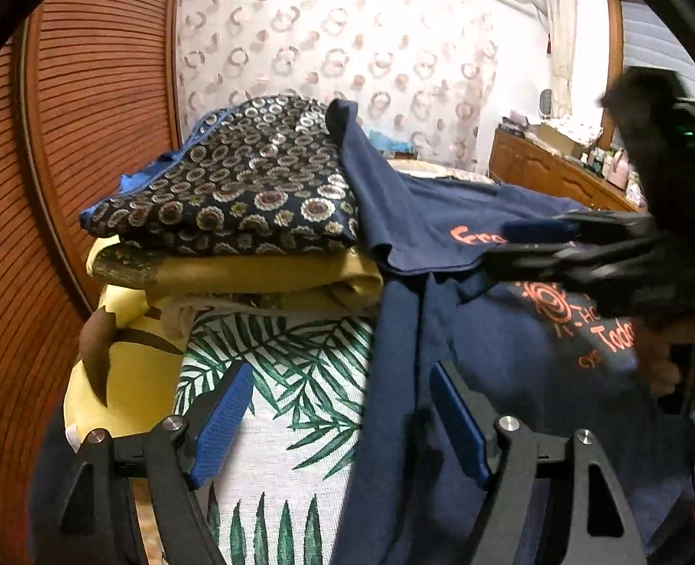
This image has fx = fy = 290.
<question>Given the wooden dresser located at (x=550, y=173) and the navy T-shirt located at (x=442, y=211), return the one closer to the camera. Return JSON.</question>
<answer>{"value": "navy T-shirt"}</answer>
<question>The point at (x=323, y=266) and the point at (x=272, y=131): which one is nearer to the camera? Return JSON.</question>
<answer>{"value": "point at (x=323, y=266)"}</answer>
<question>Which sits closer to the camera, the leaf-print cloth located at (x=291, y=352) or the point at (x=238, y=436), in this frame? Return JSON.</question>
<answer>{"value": "point at (x=238, y=436)"}</answer>
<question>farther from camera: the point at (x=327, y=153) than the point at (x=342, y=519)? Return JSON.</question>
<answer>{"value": true}</answer>
